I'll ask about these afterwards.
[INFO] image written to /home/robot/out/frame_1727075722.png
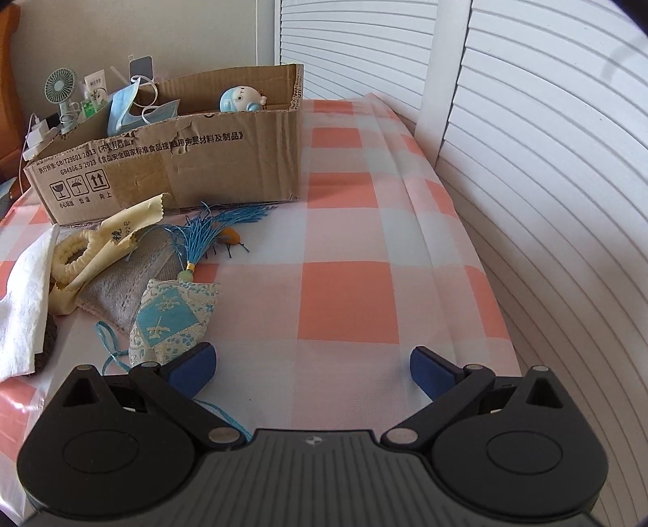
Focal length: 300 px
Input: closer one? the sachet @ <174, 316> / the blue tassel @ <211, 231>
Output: the sachet
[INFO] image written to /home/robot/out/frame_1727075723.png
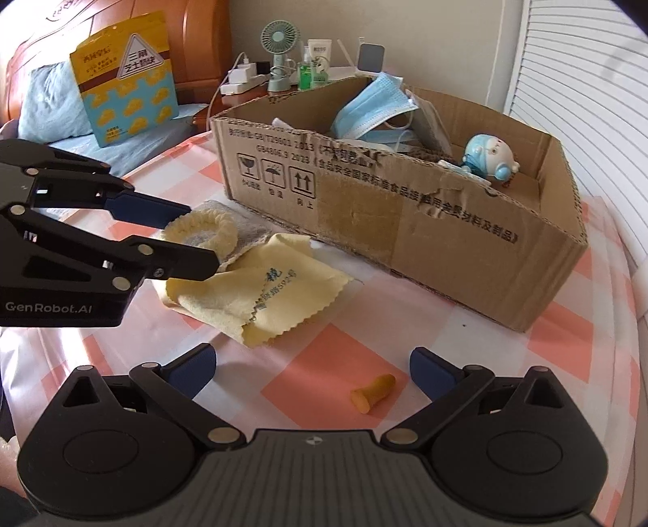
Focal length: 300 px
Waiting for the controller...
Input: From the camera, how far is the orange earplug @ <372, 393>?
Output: 5.1 inches
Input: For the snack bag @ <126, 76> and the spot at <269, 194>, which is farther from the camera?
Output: the snack bag @ <126, 76>
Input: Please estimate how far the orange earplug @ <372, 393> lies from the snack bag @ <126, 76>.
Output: 31.5 inches
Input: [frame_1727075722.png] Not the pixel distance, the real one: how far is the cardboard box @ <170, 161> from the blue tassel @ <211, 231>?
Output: 2.5 inches
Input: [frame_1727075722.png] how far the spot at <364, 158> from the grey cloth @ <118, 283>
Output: 9.7 inches
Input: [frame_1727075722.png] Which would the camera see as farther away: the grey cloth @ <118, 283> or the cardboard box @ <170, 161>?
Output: the cardboard box
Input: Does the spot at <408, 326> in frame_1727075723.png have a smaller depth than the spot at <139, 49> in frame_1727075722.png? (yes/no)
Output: yes
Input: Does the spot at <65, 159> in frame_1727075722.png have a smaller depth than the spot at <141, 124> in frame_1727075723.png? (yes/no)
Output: yes
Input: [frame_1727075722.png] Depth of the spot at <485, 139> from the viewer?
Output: 10.2 inches
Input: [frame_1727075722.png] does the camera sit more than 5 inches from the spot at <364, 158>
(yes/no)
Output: yes
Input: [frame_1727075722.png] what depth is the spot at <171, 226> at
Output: 7.5 inches
